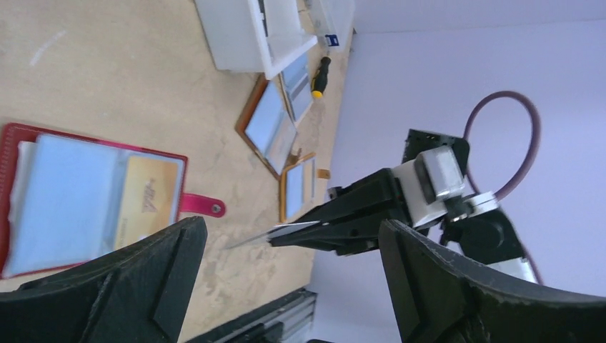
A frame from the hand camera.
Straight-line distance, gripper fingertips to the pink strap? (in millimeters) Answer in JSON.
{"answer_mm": 236}
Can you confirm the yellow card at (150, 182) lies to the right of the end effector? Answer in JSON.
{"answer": false}
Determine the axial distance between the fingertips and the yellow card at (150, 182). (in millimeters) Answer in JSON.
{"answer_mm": 106}
